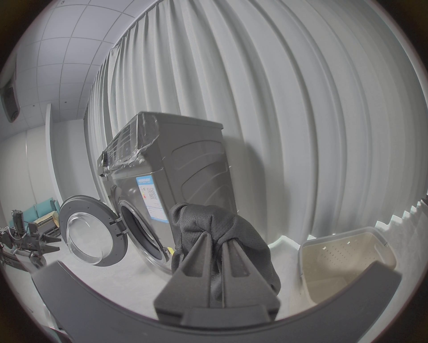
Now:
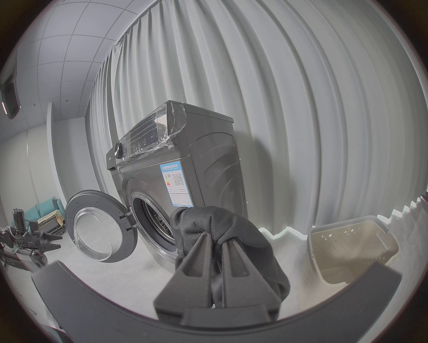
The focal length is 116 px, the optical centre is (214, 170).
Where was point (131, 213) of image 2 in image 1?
[121, 219]
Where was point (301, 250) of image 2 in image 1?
[295, 260]
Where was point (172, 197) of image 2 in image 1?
[149, 210]
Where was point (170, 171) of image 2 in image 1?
[145, 184]
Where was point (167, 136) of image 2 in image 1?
[137, 150]
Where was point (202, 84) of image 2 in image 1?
[194, 88]
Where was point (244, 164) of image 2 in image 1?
[236, 171]
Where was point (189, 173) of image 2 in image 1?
[161, 187]
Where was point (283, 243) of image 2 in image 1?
[277, 252]
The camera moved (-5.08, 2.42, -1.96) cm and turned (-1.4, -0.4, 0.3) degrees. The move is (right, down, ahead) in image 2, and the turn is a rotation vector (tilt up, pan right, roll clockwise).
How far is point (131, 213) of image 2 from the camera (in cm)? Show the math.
In image 1: (121, 219)
Lens distortion: too large to triangulate
Estimated depth ≈ 51.2 cm
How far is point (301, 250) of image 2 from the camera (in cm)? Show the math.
In image 1: (295, 260)
Lens distortion: too large to triangulate
Estimated depth ≈ 54.7 cm
